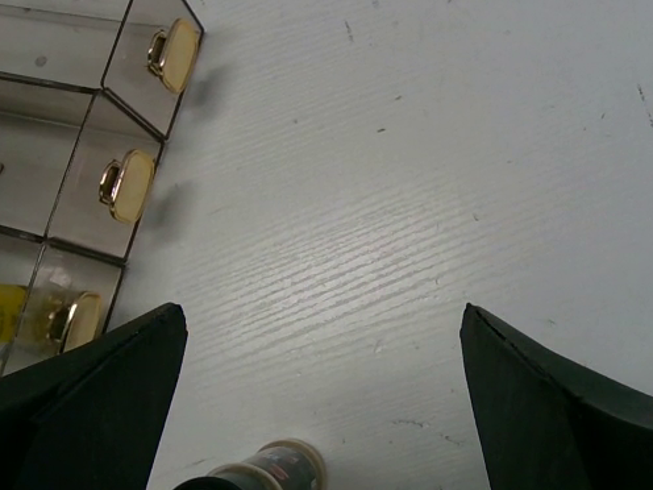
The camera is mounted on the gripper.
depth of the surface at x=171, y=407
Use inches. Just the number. 11.2
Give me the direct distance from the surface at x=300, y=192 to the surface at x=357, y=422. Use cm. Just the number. 13.0
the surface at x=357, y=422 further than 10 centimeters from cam yes
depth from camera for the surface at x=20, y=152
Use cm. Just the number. 34.1
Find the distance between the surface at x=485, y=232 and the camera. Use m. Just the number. 0.273
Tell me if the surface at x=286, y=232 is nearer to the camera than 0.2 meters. no
